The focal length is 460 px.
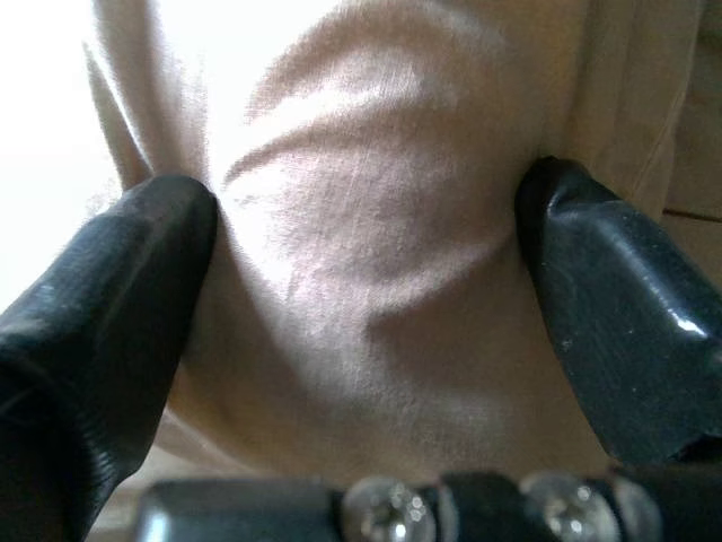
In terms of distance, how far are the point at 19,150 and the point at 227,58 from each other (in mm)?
47

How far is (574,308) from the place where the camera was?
7.4cm

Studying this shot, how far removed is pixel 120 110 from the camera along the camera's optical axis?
0.087 m

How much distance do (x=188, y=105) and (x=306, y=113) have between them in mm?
27

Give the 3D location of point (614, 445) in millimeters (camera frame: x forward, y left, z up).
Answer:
(66, -37, -26)

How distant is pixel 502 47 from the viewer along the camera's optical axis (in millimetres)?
75

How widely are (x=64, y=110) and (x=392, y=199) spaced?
6.7 cm

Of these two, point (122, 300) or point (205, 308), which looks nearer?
point (122, 300)

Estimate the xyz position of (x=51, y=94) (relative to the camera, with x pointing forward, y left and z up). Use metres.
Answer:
(0.087, 0.061, 0.034)

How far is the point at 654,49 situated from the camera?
0.095m

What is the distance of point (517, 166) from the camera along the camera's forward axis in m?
0.083

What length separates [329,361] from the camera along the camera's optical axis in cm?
8.3

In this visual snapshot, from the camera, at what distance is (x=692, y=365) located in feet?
0.176

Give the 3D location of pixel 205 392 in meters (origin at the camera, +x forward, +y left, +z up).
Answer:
(0.089, 0.031, -0.025)

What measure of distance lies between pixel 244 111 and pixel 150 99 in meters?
0.022

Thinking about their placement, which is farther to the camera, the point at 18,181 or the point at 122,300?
the point at 18,181

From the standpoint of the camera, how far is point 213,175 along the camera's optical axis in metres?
0.086

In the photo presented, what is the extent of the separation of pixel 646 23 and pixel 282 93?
7.6 cm

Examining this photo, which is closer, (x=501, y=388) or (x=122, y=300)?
(x=122, y=300)

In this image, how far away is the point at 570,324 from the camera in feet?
0.248
